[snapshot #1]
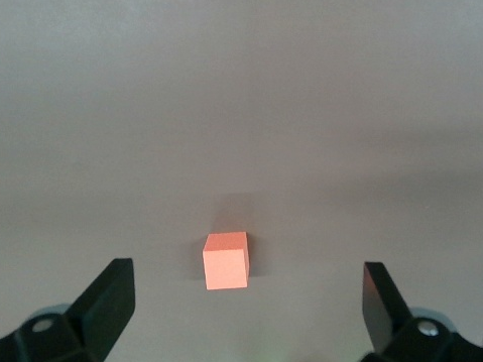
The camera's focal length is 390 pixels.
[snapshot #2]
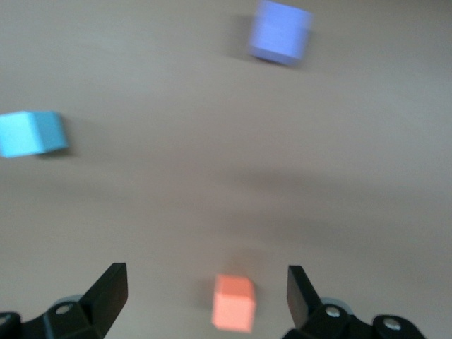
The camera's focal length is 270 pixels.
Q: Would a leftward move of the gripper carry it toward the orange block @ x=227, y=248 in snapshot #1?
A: yes
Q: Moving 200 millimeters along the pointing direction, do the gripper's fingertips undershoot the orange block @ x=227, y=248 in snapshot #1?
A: yes
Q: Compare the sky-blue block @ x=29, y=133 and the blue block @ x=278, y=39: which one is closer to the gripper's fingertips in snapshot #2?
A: blue block
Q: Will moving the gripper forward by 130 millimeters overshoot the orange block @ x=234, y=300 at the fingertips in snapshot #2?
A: no
